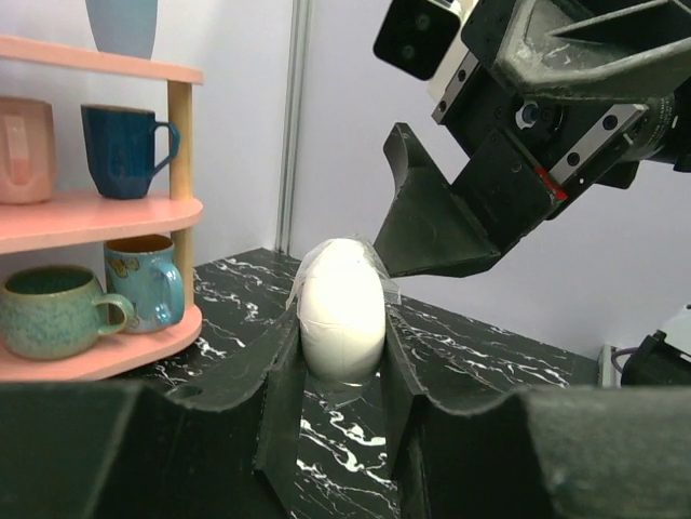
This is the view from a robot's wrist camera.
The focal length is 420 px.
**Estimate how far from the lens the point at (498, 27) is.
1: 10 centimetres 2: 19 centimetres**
2

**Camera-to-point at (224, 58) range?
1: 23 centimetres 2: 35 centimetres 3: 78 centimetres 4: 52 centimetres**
3

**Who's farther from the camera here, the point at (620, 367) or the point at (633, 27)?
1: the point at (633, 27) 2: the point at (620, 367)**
2

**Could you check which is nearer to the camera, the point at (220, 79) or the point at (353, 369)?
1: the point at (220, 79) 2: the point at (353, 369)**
2

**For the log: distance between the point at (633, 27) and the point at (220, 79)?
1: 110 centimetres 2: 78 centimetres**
2

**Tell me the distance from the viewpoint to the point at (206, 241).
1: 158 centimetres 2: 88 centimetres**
2

